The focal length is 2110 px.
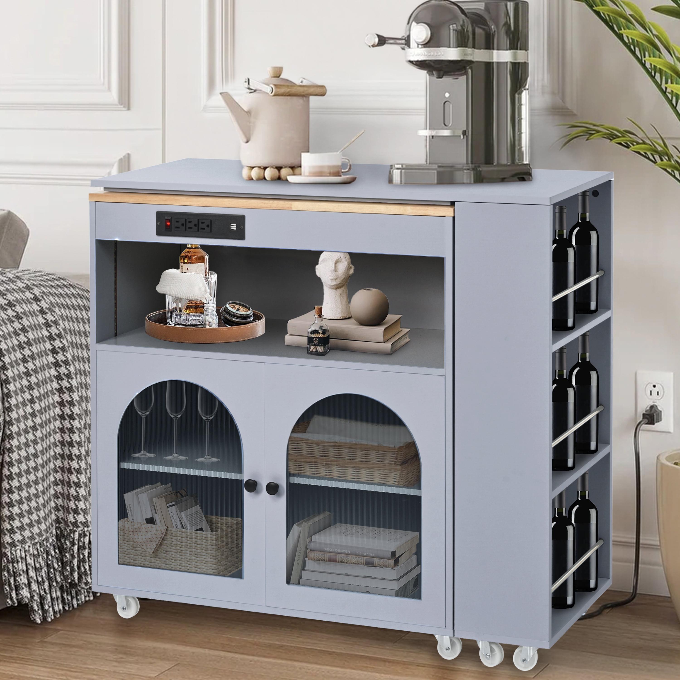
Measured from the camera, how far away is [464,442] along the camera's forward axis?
357 centimetres

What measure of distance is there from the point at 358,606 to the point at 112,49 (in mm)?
1691

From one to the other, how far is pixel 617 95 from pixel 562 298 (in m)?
0.70

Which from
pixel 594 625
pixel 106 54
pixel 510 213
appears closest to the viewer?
pixel 510 213

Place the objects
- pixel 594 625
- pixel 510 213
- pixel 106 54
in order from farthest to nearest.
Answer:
pixel 106 54
pixel 594 625
pixel 510 213

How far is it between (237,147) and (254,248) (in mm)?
265

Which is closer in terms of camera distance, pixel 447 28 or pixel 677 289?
pixel 447 28

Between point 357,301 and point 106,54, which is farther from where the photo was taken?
point 106,54

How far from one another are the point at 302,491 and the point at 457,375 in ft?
1.39

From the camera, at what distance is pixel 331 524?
12.6 ft

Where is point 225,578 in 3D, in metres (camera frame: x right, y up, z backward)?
(-0.21, -0.44, -3.92)

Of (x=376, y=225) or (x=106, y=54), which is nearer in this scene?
(x=376, y=225)

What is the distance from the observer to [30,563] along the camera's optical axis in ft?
13.2

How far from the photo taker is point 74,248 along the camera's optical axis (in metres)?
5.13

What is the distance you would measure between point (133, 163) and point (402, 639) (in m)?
1.49

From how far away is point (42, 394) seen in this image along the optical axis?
13.2 feet

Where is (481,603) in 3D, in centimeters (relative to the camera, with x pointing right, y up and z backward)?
(24, -45, -362)

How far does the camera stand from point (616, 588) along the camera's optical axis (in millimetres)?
4539

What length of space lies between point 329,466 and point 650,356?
2.99ft

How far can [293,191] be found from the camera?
3.67m

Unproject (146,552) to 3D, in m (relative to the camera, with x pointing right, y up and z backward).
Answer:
(-0.37, -0.40, -4.02)

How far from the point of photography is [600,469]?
4149 millimetres

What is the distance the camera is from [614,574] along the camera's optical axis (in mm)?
4535
